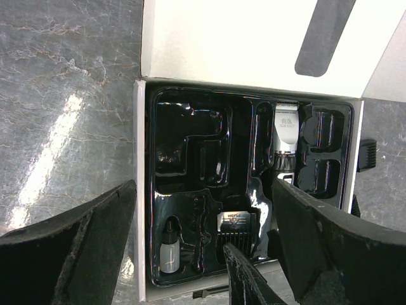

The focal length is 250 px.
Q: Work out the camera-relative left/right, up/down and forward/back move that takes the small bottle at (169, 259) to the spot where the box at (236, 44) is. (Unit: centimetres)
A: 6.2 to the right, 19.7 up, 3.3 back
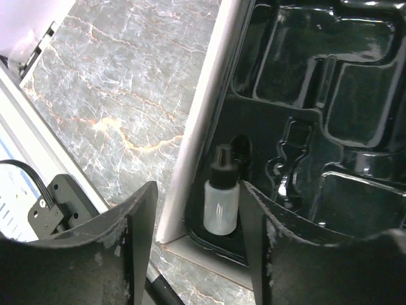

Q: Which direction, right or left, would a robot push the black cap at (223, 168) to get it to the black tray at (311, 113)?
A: right
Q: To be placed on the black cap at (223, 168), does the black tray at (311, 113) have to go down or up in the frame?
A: down
